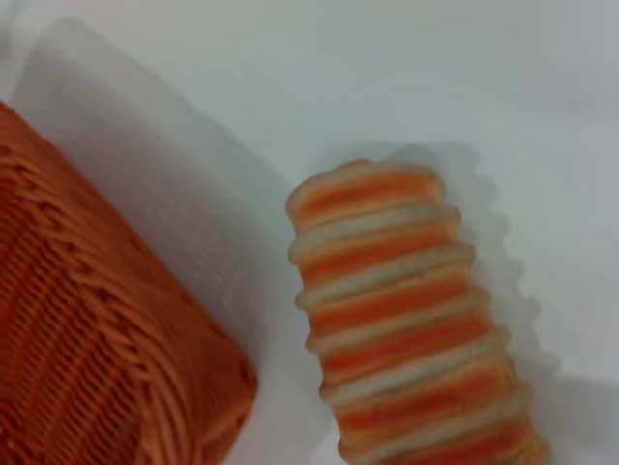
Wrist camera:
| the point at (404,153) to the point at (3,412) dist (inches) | 9.5 |
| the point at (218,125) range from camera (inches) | 10.2 |
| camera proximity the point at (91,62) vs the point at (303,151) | point at (303,151) |
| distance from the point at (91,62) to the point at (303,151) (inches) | 5.6 |
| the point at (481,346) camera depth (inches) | 6.9 |
